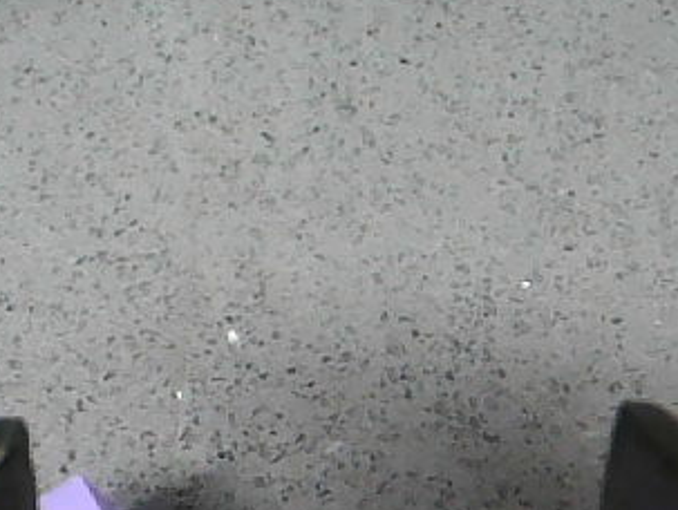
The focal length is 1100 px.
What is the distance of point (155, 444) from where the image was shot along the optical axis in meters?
0.294

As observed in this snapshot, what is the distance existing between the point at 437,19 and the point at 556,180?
0.212 ft

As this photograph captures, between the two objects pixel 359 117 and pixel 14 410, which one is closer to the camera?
pixel 14 410

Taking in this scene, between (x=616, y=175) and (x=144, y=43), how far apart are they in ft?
0.489

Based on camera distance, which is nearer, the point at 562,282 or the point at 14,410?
the point at 14,410

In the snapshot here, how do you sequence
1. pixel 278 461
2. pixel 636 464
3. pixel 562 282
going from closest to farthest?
pixel 636 464 < pixel 278 461 < pixel 562 282

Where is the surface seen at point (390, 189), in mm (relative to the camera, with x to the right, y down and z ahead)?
(15, -19, 324)

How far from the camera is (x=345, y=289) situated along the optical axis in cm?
31.2

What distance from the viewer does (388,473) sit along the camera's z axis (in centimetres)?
29.4

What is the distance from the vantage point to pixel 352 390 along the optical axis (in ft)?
0.990

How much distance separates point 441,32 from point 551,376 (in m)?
0.113

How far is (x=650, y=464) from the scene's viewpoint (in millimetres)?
103

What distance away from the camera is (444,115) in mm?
333

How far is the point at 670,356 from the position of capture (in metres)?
0.310

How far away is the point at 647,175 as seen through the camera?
329 mm

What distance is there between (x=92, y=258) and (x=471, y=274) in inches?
4.23

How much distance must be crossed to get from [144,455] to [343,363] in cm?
5.8

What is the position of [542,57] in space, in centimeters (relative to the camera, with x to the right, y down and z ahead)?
(6.4, -6.2, 34.2)

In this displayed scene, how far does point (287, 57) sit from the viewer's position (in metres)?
0.338

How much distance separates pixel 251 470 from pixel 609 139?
14.5 centimetres

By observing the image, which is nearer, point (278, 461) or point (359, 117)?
point (278, 461)

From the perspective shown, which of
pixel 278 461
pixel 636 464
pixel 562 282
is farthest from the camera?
pixel 562 282

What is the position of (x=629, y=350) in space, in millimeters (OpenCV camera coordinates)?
(81, 26, 310)
